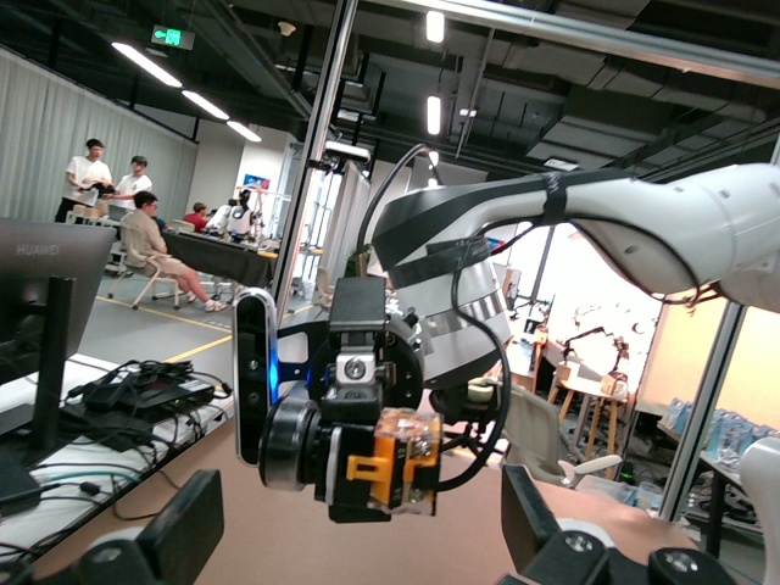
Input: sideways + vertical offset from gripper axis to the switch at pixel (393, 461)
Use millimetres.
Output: It's 10 mm right and 37 mm down.
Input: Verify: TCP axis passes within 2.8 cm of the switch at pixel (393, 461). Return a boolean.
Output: False
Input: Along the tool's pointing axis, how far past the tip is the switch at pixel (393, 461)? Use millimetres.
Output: The switch at pixel (393, 461): 96 mm.
